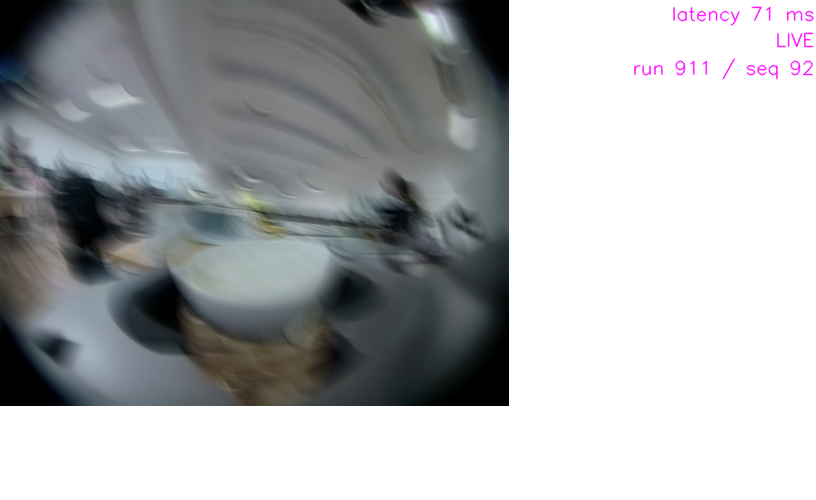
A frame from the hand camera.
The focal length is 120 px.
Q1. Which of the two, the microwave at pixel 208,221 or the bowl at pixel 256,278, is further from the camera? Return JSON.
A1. {"value": "microwave"}

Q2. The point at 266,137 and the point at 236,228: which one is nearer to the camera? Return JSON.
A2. {"value": "point at 236,228"}

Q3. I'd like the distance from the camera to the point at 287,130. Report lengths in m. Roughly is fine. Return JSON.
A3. {"value_m": 3.4}

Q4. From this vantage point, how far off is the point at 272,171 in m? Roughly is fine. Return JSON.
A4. {"value_m": 5.8}

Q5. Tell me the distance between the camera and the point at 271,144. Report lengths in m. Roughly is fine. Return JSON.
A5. {"value_m": 4.3}

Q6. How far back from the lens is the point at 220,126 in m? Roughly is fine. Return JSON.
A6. {"value_m": 3.5}

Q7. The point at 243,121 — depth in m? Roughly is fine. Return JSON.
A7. {"value_m": 3.3}

